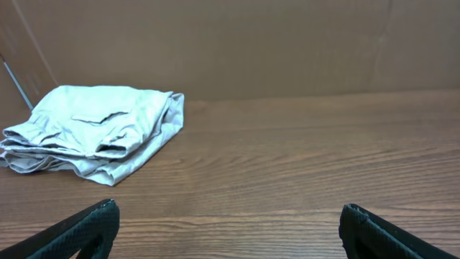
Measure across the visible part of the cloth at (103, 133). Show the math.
Real span: about 24.6 cm
Endpoints: (23, 123), (166, 142)
Span in pixels = sqrt((166 - 23)^2 + (142 - 123)^2) = 144 px
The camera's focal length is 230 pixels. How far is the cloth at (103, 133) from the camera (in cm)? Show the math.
Depth = focal length * real span / span in pixels = 230 * 24.6 / 144 = 39.3 cm
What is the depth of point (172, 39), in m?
0.54
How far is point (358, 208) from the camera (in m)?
0.09
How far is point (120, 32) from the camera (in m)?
0.52
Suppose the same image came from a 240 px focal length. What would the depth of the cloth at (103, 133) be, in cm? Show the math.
Depth = focal length * real span / span in pixels = 240 * 24.6 / 144 = 41.0 cm
